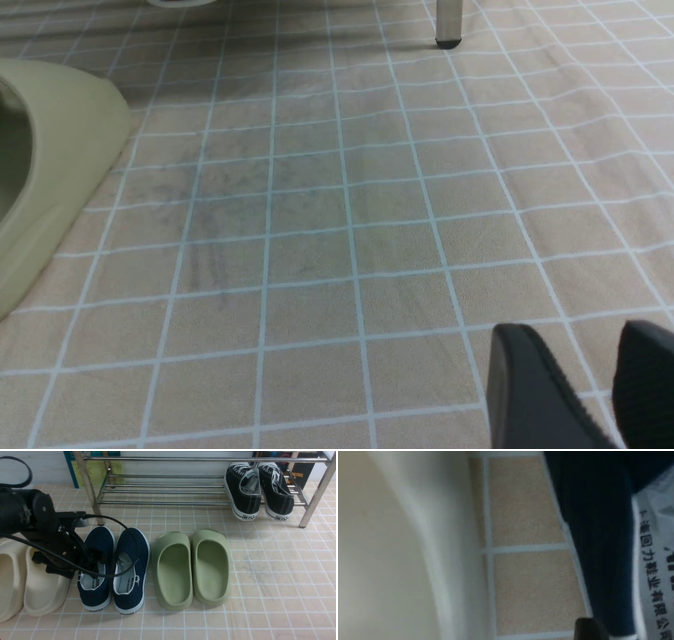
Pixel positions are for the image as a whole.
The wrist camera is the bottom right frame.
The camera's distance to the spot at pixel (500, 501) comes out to 0.179 m.
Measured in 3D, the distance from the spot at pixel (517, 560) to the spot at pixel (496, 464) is 0.042 m.
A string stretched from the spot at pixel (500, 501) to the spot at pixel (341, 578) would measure 0.069 m.
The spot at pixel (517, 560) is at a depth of 0.183 m.
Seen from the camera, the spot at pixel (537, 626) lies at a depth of 0.188 m.
